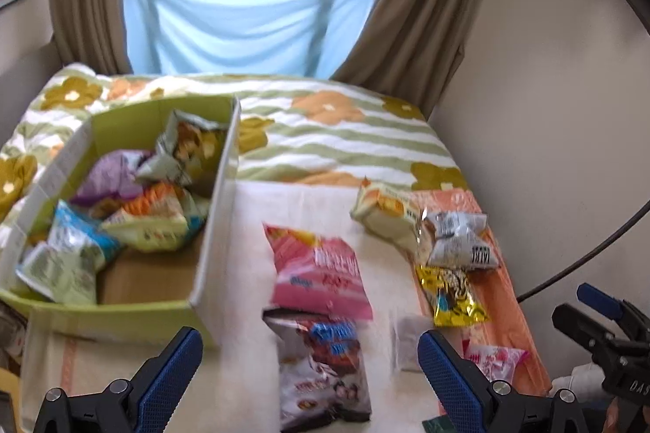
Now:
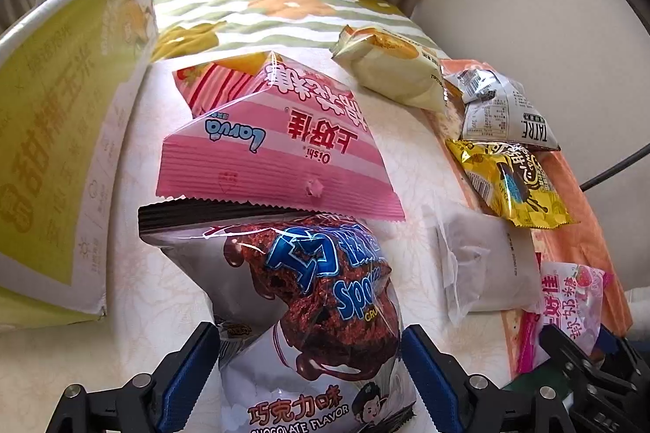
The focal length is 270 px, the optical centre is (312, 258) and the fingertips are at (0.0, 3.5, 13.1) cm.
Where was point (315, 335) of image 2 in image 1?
[324, 358]
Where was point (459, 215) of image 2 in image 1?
[407, 318]
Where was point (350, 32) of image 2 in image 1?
[365, 188]
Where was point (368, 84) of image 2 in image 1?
[371, 229]
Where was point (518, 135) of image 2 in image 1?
[467, 261]
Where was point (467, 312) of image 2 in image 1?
[400, 369]
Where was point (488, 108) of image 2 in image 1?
[447, 245]
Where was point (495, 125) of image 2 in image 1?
[451, 256]
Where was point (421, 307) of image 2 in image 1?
[379, 363]
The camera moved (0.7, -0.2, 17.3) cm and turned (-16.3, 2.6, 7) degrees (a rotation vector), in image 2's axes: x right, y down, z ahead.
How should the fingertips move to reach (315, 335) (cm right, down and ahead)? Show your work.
Match in image 1: (324, 358)
Lens distortion: too large to triangulate
Depth by eye ≈ 8.4 cm
Right of the camera = (x - centre x) · depth / focal length = (315 - 312) · 8.4 / 270 = 0.1 cm
Down from the camera = (y - centre y) · depth / focal length = (335 - 258) · 8.4 / 270 = 2.4 cm
Offset = (right, down, depth) - fingertips = (0.1, 2.4, 8.4) - (0.0, 3.5, 13.1) = (0.1, -1.1, -4.7) cm
Between the fingers? no
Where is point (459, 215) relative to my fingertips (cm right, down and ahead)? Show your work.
Match in image 1: (407, 318)
Lens distortion: too large to triangulate
Depth by eye ≈ 18.4 cm
Right of the camera ≈ 11.3 cm
Down from the camera ≈ -3.3 cm
Offset = (right, down, depth) - fingertips = (11.3, -3.3, 18.4) - (0.0, 3.5, 13.1) = (11.3, -6.8, 5.3) cm
Between the fingers? no
